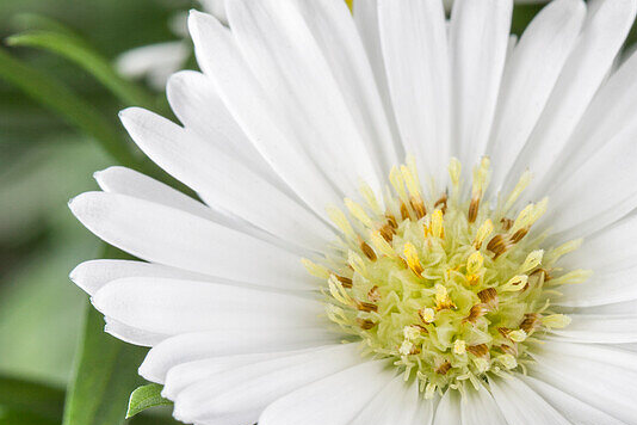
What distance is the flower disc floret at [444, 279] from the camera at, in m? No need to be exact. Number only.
0.09
